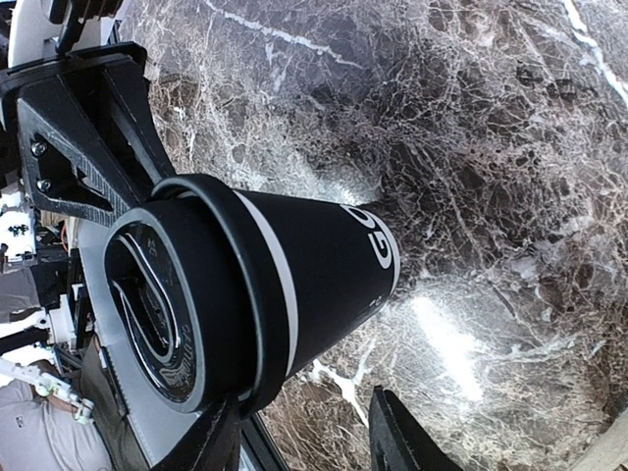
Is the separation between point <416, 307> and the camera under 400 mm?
yes

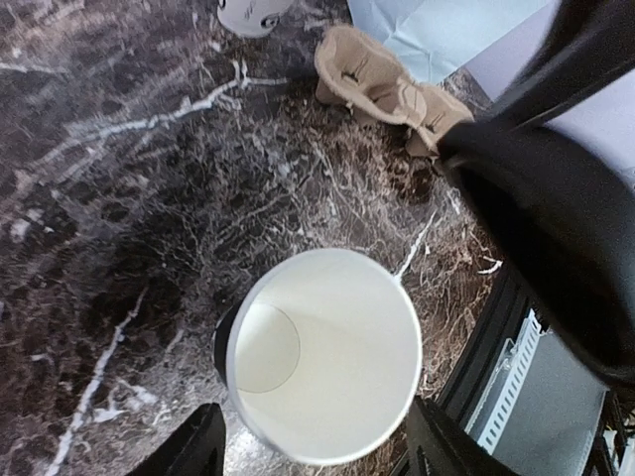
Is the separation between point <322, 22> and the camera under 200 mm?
no

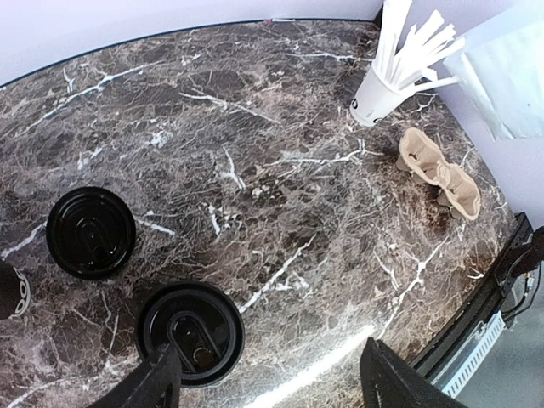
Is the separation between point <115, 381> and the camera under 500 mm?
yes

